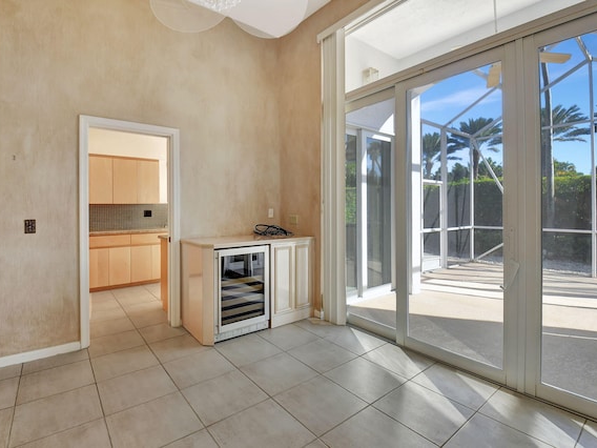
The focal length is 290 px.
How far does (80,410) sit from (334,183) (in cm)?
297

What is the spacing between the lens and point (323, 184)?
3556 millimetres

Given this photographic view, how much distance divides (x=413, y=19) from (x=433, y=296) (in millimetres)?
3017

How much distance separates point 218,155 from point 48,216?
6.05 feet

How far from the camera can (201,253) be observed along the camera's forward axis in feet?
9.73

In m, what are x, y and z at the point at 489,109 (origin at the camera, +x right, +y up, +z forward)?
(1.52, 0.91, 2.40)

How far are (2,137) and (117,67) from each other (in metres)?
1.21

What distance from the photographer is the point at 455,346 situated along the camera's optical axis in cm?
267

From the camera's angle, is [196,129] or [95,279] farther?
[95,279]

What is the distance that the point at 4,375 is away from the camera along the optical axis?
92.5 inches

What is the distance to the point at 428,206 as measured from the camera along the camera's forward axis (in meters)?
2.99

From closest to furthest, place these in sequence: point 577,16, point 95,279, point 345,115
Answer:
point 577,16
point 345,115
point 95,279

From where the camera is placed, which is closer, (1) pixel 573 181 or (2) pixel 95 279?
(1) pixel 573 181

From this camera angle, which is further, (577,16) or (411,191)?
(411,191)

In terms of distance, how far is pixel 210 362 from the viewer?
2605mm

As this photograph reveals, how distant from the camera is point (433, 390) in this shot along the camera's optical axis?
2195 mm

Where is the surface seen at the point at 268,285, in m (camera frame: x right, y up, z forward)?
(-0.35, -0.70, 3.34)

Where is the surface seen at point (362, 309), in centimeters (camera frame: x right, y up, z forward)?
(80, -108, 375)

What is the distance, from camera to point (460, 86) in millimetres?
2581

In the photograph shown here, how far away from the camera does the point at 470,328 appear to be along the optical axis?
2.73 m

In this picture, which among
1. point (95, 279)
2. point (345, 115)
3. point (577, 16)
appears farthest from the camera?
point (95, 279)

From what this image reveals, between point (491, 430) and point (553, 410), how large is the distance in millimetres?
556

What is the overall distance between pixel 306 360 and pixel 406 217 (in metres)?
1.63
